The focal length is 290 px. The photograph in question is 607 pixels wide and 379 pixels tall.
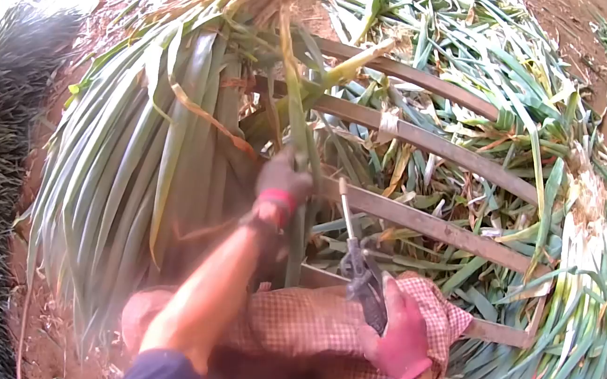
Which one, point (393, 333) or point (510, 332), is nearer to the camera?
point (393, 333)

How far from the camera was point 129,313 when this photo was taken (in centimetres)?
31.1

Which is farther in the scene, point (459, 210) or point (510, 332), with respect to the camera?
point (459, 210)

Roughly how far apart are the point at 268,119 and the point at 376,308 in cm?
37.9

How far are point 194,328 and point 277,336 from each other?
0.444 ft

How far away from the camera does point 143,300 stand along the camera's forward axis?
0.324 meters

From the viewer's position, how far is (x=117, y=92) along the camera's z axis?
372 millimetres

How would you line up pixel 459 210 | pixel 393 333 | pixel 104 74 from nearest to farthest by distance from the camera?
pixel 393 333, pixel 104 74, pixel 459 210

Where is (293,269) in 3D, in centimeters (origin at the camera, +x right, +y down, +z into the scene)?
(-1.5, 13.6, 47.6)

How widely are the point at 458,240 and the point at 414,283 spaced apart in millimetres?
148

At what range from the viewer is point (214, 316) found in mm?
276

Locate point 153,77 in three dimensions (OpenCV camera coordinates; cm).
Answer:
(-22.2, -17.5, 37.0)

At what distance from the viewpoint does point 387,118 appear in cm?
56.8

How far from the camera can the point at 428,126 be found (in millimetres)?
815

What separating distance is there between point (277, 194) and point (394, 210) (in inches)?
9.93

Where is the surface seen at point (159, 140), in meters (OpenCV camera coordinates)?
(-0.209, -0.074, 0.379)

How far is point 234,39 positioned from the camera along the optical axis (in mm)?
458

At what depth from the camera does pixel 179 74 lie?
0.390m

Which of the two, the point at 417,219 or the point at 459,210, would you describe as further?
the point at 459,210

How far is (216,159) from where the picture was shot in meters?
0.443

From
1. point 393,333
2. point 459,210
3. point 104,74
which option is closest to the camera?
point 393,333

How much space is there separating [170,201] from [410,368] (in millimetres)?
405

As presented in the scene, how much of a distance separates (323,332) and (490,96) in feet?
2.317
